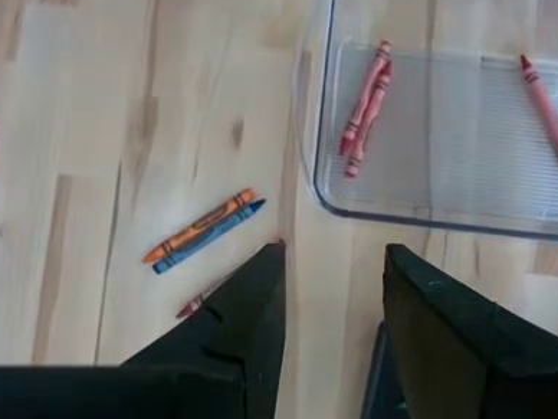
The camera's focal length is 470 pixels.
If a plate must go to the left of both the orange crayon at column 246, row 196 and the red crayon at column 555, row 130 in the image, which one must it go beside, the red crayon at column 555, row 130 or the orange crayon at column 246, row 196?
the orange crayon
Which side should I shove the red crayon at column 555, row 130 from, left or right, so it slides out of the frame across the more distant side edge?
right
